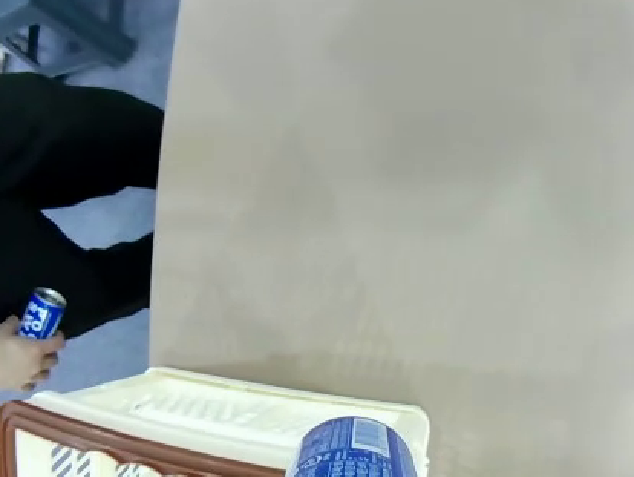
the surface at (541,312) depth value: 43.1 centimeters.
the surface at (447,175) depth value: 42.6 centimeters.
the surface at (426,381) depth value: 46.5 centimeters.
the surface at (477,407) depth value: 45.0 centimeters.
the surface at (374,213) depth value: 44.5 centimeters.
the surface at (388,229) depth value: 44.6 centimeters.
